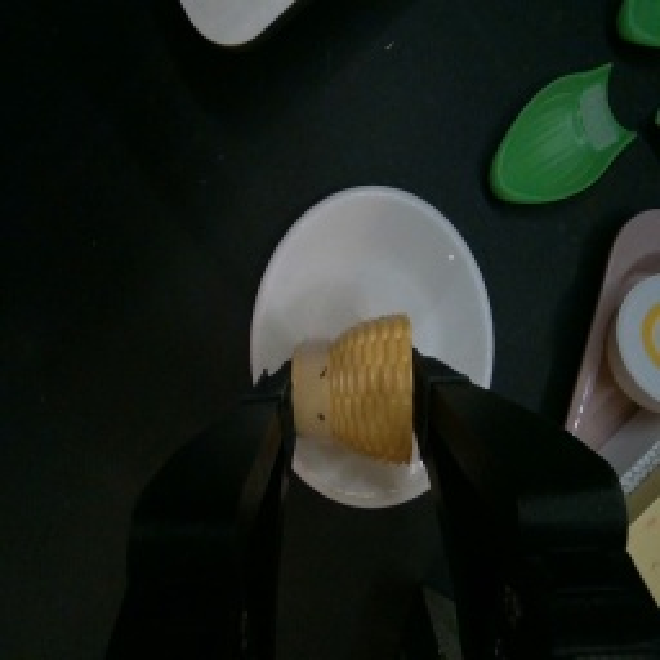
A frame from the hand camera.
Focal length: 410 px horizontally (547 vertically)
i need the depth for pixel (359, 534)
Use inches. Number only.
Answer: 7.2
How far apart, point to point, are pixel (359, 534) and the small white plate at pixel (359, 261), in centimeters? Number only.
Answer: 9.2
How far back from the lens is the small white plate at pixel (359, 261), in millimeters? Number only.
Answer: 172
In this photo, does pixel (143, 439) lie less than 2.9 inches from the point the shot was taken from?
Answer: No.
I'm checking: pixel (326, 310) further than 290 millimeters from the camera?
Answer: No.
